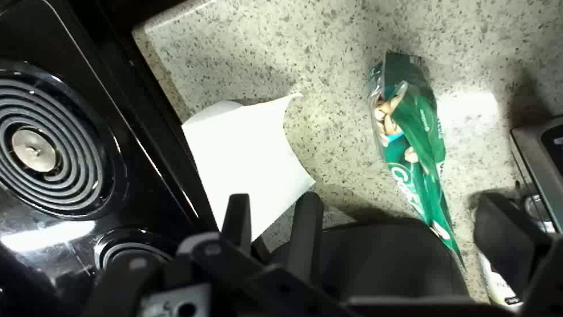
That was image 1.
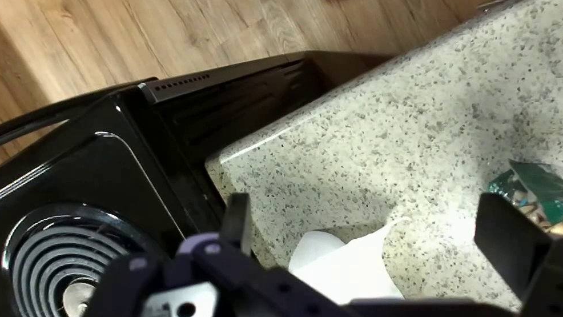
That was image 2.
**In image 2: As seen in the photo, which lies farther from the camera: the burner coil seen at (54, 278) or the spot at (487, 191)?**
The burner coil seen at (54, 278) is further away.

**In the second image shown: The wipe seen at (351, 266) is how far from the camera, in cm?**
34 cm.

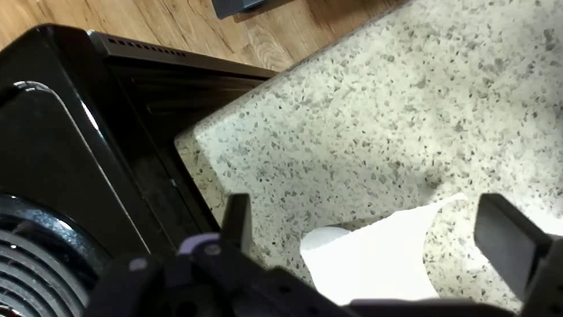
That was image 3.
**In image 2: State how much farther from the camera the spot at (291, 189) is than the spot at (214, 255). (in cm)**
It's 31 cm farther away.

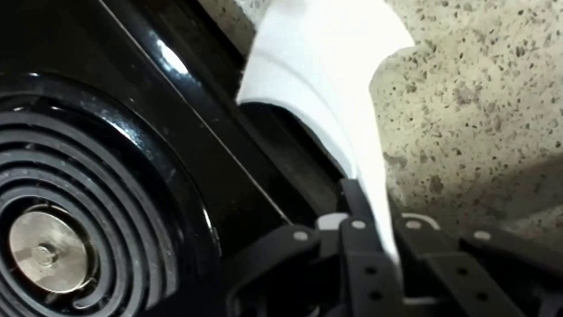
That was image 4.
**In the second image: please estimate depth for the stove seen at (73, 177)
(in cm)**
It's about 42 cm away.

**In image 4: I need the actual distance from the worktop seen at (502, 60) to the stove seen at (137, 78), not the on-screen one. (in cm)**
That's roughly 20 cm.

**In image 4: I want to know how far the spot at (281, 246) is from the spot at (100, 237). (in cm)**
Roughly 19 cm.

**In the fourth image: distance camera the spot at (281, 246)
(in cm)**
The depth is 12 cm.

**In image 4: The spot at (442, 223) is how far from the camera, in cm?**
I'd say 27 cm.

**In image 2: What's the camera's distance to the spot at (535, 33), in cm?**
The depth is 33 cm.

